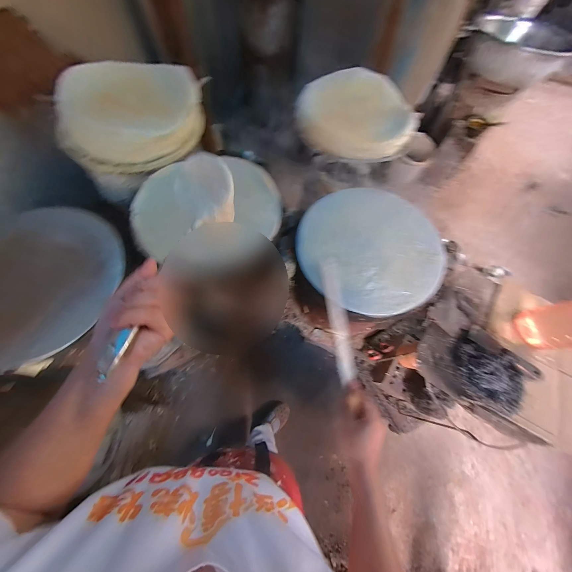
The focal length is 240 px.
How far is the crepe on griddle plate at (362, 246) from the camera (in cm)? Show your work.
Edges: (295, 253), (446, 253)
Real size ≈ 39.2 cm
Size in the image = 446 - 295 = 151 px
Distance = focal length · real size / size in the image = 240 · 39.2 / 151 = 62.3 cm
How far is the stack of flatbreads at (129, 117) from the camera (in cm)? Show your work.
Edges: (55, 117), (205, 117)
Real size ≈ 44.5 cm
Size in the image = 205 - 55 = 150 px
Distance = focal length · real size / size in the image = 240 · 44.5 / 150 = 71.2 cm
